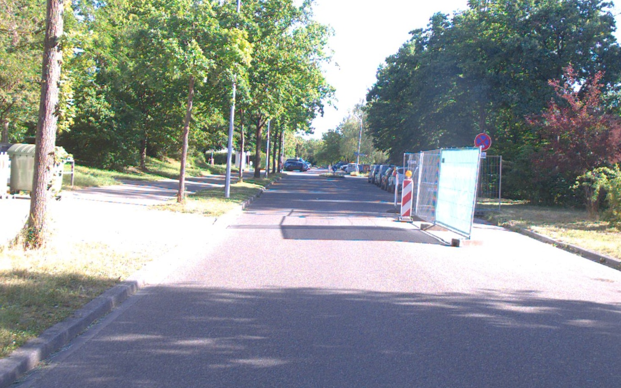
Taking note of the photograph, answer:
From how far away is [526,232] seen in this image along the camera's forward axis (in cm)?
1993

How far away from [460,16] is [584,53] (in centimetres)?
699

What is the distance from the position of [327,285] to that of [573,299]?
10.2 feet

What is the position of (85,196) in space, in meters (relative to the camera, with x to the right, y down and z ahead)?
(-7.23, 0.06, 23.96)

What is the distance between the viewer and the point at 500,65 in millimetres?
34656

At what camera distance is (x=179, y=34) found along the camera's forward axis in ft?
74.2

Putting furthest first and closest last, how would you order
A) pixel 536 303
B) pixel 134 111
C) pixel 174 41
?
pixel 134 111 → pixel 174 41 → pixel 536 303

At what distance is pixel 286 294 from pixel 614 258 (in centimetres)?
764

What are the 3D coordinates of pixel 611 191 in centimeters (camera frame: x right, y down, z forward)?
(849, -6, 2053)

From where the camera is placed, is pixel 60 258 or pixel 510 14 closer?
pixel 60 258

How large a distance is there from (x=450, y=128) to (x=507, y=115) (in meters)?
4.52

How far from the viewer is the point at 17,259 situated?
9837mm

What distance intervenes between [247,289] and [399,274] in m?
2.48

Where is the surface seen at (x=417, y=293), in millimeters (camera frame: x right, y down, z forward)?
(1318, 1159, 9059)

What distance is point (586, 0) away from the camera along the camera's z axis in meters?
33.6

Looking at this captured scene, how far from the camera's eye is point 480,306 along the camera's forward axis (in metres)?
8.34

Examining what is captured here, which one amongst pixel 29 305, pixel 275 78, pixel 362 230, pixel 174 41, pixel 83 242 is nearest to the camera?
pixel 29 305

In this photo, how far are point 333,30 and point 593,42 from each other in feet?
94.5

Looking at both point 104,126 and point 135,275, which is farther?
point 104,126

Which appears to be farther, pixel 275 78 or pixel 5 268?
pixel 275 78

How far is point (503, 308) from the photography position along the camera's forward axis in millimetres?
8211

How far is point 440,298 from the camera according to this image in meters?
8.73

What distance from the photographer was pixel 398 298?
28.7 ft
